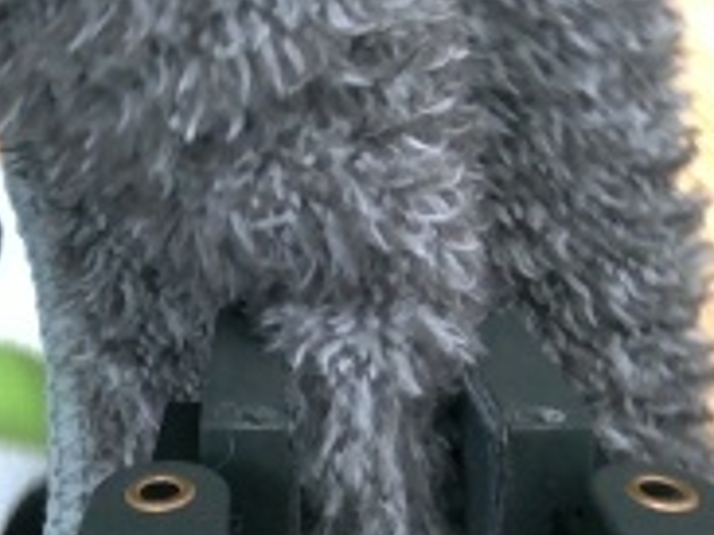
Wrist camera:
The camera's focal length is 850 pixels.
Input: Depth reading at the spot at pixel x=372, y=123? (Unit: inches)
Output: Approximately 3.6 in.
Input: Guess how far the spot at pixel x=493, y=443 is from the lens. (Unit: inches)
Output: Estimated at 3.1 in.
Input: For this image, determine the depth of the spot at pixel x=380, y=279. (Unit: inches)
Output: Depth: 3.5 in.
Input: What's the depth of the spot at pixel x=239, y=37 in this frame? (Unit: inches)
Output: 3.5 in from the camera.
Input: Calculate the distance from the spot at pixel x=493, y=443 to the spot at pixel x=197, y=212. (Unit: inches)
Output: Approximately 1.6 in.
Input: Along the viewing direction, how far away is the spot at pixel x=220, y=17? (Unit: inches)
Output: Its depth is about 3.5 in.
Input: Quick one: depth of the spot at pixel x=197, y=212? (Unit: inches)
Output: The camera is 3.6 in from the spot at pixel x=197, y=212.
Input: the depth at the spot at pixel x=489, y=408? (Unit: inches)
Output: Maybe 3.2 in.
